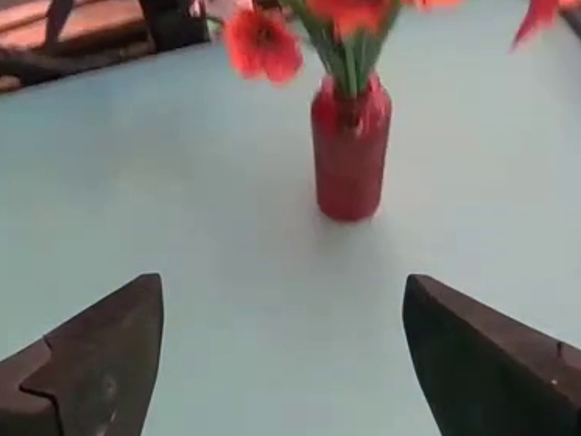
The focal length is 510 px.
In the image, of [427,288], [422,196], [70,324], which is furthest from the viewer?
[422,196]

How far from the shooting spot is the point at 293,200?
1.429 ft

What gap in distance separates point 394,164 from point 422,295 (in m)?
0.357

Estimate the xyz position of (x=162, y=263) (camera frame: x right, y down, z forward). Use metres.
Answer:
(-0.108, 0.039, 0.415)

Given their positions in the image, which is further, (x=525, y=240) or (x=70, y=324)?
(x=525, y=240)

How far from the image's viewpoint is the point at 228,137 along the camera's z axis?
47.0 cm

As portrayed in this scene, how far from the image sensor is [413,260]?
40.2 cm

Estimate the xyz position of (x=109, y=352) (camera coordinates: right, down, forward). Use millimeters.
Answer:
(-26, 20, 71)

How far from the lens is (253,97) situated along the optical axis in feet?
1.611

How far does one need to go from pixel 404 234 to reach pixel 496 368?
0.341 metres

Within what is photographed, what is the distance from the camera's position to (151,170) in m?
0.458

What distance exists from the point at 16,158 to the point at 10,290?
0.141m

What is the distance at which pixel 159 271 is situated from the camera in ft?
1.352

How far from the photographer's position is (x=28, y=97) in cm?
50.9

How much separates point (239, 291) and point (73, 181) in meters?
0.197

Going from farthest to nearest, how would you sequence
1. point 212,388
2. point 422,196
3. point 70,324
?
point 422,196 > point 212,388 > point 70,324

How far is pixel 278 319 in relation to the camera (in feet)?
1.265

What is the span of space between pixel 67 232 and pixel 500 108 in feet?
1.320

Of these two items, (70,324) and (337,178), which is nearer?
(70,324)

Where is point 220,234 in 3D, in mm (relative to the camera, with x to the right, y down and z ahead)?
(-60, 14, 424)

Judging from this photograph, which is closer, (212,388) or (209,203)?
(212,388)

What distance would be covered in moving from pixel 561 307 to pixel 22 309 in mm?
414

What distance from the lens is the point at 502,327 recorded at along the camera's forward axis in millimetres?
84
